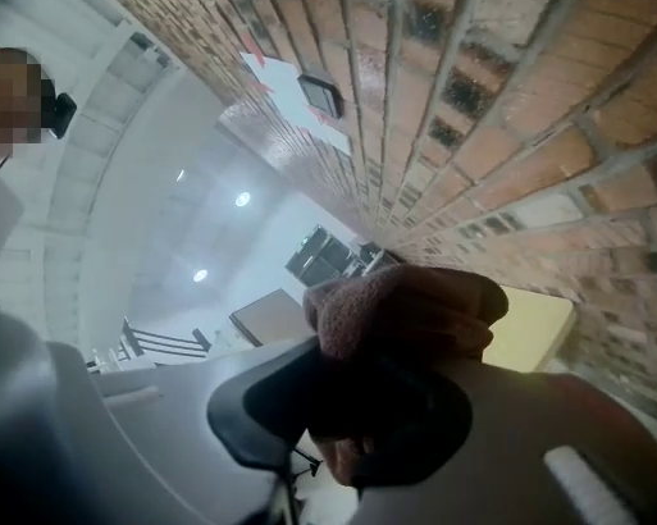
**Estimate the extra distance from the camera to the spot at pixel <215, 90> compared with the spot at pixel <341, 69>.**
The spot at pixel <215, 90> sits 22.1in further back.

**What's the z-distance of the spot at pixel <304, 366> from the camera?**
It's 3.3in away.

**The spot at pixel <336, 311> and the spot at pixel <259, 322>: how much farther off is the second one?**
Roughly 74.8in.

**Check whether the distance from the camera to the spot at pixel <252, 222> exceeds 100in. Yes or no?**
Yes

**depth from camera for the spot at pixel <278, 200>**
Close to 229.3in.

